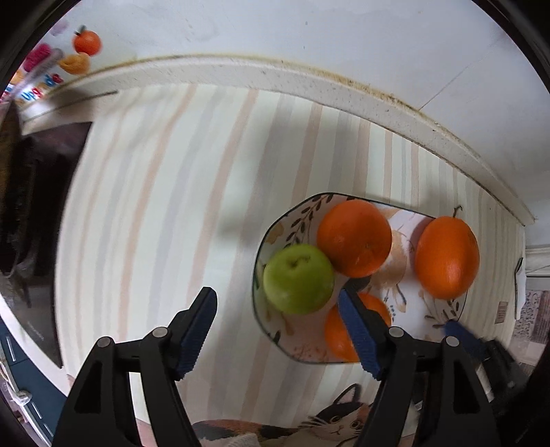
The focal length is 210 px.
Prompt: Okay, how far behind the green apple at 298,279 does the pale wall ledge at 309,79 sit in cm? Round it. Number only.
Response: 5

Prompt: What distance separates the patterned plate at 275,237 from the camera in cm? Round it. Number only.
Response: 18

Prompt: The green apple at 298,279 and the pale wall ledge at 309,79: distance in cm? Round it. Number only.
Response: 21

